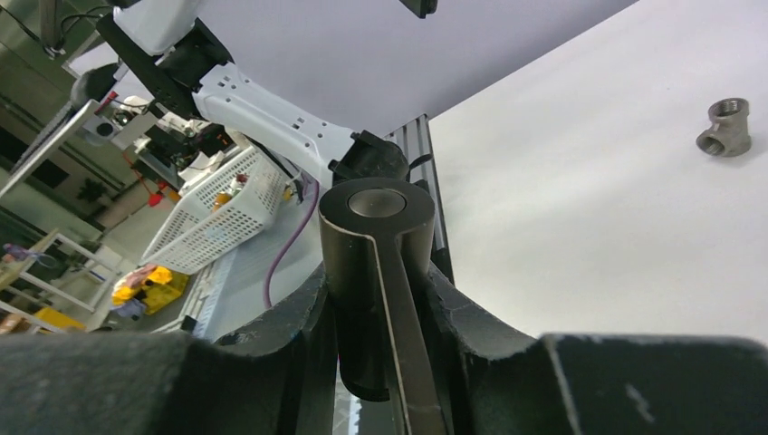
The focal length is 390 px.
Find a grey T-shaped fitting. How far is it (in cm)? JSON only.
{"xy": [724, 127], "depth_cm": 32.6}
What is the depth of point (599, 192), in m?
0.402
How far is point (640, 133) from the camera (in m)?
0.419
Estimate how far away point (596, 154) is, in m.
0.436
